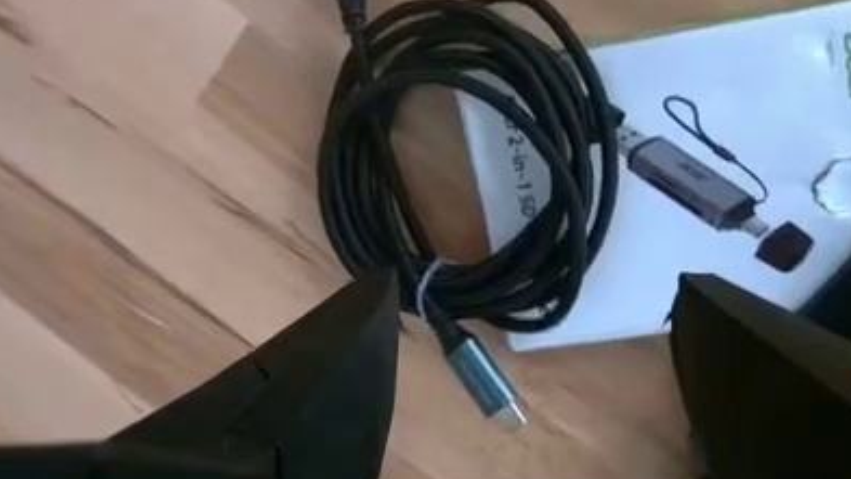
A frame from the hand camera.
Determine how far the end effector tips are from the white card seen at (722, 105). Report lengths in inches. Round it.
4 inches
